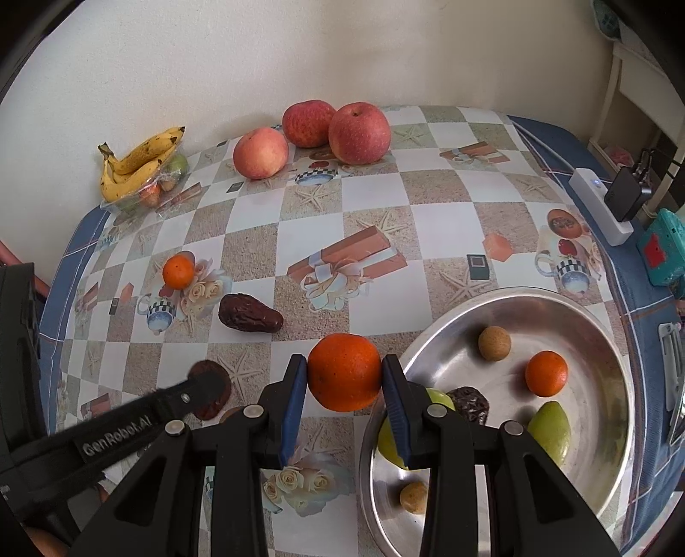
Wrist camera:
Would the orange at (343, 366) need a longer hook than the tangerine at (179, 269) to pull it in to the camera?
Answer: no
Which side edge, right or left, would the metal bowl at (540, 320) leave the frame through if it took the longest horizontal path out?
Answer: left
If a marble started at the tangerine at (179, 269) and rolled straight toward the left edge of the photo, would it cross the photo's centre line?
Answer: no
Imagine a barrier running down the right edge of the frame. Which would be nearer to it sideways, the tangerine at (179, 269) or the orange at (343, 366)?
Answer: the orange
